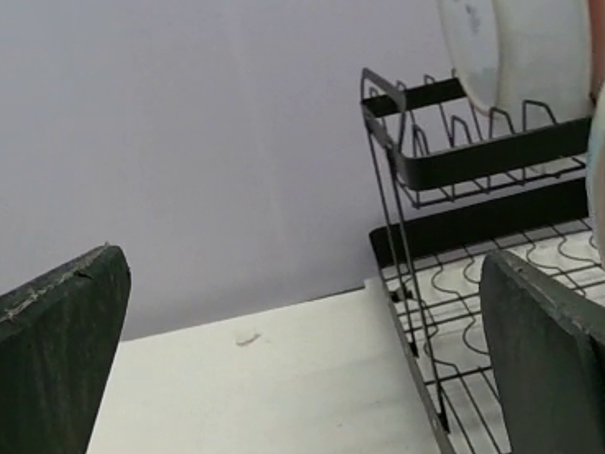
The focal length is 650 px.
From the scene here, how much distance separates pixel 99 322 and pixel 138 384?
0.552m

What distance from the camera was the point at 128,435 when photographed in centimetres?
58.1

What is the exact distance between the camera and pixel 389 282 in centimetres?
72.6

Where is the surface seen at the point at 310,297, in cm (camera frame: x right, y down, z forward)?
(1.0, 8.3, 77.4)

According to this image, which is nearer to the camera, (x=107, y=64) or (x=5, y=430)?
(x=5, y=430)

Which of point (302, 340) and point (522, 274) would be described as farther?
point (302, 340)

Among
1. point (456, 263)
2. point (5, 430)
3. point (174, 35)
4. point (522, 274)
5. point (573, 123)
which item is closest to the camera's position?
point (5, 430)

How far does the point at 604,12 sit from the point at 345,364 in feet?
1.293

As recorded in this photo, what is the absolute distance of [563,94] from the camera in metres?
0.321

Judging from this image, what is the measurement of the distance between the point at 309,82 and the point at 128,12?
7.80 inches

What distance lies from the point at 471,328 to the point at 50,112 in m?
0.476

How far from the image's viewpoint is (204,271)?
74.9 cm

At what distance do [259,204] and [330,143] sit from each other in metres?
0.105

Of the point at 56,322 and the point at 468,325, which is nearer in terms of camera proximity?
the point at 56,322

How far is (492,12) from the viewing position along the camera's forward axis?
1.091ft

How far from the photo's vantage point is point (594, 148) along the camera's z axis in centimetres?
17.6

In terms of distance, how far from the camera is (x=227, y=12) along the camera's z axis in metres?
0.655

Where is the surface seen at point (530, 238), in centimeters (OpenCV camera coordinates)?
(26.1, 1.3, 72.8)

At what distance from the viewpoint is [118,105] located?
0.677m

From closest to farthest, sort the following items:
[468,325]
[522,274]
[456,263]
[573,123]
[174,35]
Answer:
1. [522,274]
2. [573,123]
3. [468,325]
4. [174,35]
5. [456,263]

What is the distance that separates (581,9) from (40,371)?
0.957 ft

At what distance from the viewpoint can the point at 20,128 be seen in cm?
67.6

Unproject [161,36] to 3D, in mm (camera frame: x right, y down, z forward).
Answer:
(-145, -196, 657)
